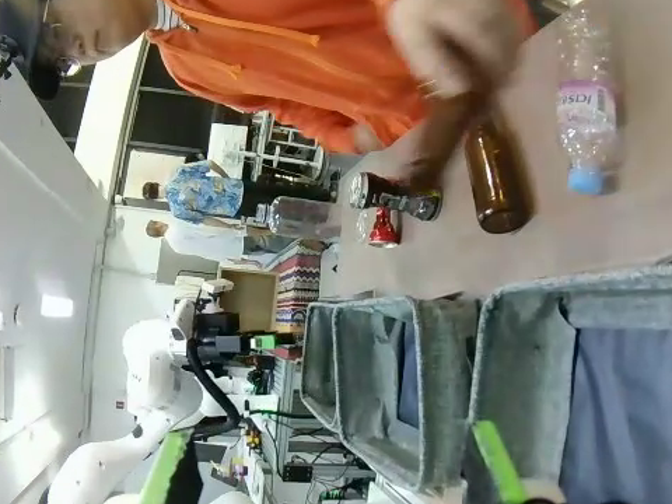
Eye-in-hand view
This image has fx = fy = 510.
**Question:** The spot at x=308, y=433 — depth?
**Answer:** That's 2.58 meters.

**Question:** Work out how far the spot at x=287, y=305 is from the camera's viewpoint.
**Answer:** Around 2.41 meters.

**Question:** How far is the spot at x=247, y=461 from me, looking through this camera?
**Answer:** 2.71 meters or so.

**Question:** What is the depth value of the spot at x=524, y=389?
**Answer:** Depth: 0.44 meters.

